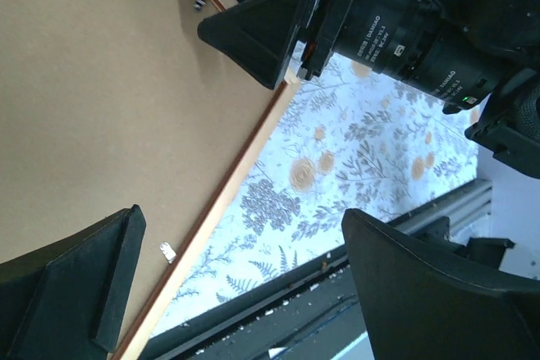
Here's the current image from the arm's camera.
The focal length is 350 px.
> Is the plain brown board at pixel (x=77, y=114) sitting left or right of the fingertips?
left
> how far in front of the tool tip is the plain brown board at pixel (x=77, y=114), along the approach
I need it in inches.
4.2 inches
